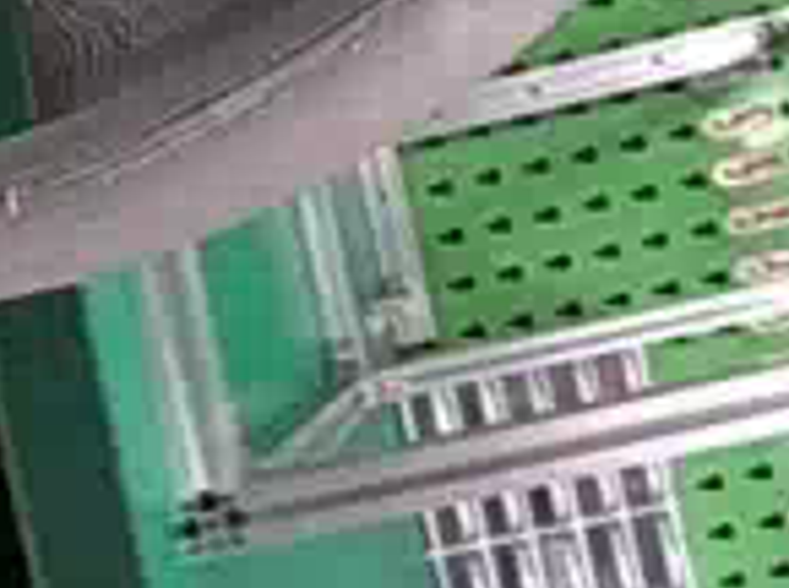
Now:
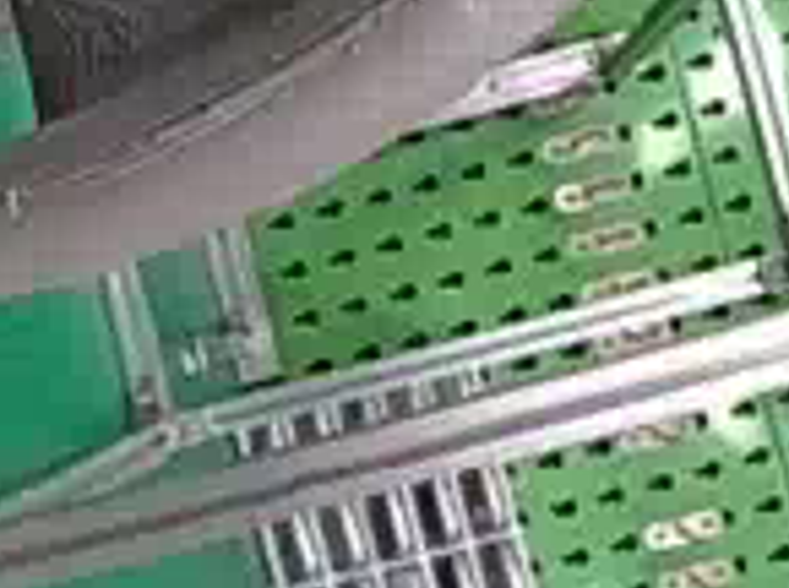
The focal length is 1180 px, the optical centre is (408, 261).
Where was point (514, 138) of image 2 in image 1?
[675, 112]
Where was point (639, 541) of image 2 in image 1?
[785, 519]
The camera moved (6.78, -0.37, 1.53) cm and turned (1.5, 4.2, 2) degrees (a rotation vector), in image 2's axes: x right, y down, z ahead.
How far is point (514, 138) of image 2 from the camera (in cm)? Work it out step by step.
Match in image 1: (675, 112)
Lens distortion: small
Corrected for the turn = (675, 112) rotated by (-1.5, -4.2, -2) degrees = (580, 138)
Shift in x = 580 - 514 = 66 px
Pixels from centre = 580 - 408 = 172 px
Depth = (focal length * move right - pixels from centre * move ahead) / shift = (1180 * 6.78 - 172 * 1.53) / 66 = (8000.4 - 263.16) / 66 = 7737.24 / 66 = 117.2 cm
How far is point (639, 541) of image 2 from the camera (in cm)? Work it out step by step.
Match in image 1: (785, 519)
Lens distortion: small
Corrected for the turn = (785, 519) rotated by (-1.5, -4.2, -2) degrees = (703, 534)
Shift in x = 703 - 639 = 64 px
Pixels from centre = 703 - 408 = 295 px
Depth = (focal length * move right - pixels from centre * move ahead) / shift = (1180 * 6.78 - 295 * 1.53) / 64 = (8000.4 - 451.35) / 64 = 7549.05 / 64 = 118.0 cm
